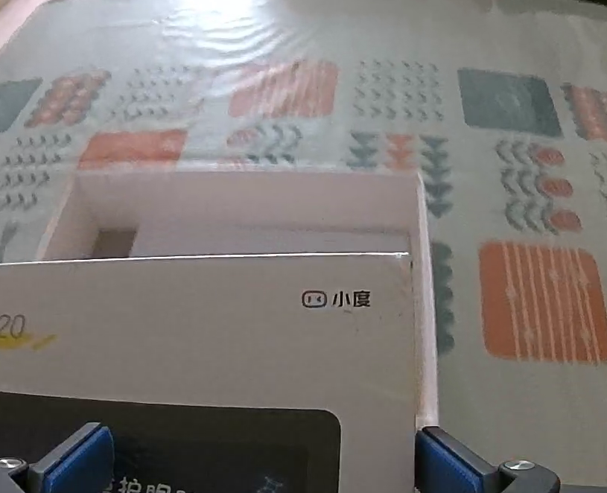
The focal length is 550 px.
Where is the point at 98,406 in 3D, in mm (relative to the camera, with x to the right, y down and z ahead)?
(-53, 41, 133)

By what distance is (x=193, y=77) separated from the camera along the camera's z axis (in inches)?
22.21

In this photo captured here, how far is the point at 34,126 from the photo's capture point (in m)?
0.536

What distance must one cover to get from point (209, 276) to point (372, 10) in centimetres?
59.5

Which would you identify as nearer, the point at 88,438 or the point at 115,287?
the point at 88,438

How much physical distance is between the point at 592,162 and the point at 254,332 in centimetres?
44.5

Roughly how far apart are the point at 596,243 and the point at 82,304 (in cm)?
40.0

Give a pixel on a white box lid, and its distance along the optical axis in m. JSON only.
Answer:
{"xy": [134, 331], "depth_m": 0.141}

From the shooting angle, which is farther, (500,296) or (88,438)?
(500,296)

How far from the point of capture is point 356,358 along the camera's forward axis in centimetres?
13.3

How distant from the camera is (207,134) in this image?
0.502 m

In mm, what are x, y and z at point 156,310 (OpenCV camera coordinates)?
(-39, 17, 143)

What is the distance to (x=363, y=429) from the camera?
126 mm

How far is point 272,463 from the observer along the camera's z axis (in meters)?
0.124

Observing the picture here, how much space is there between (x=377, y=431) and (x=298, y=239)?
28.5 cm

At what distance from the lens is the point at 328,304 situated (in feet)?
0.456

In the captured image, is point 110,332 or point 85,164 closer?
point 110,332

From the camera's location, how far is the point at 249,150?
1.593 ft
